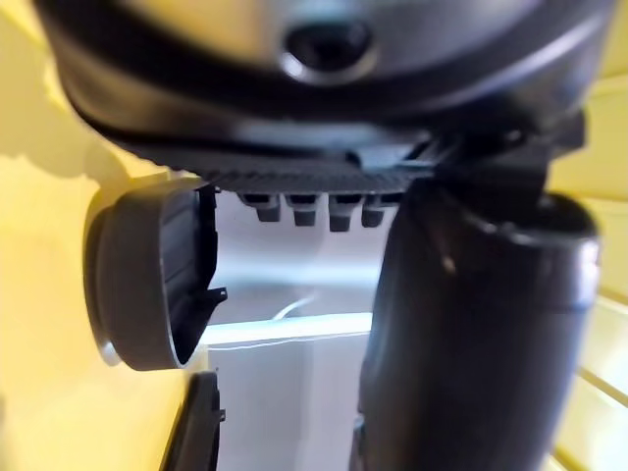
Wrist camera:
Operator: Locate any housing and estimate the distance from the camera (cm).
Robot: column 146, row 274, 17.4 centimeters
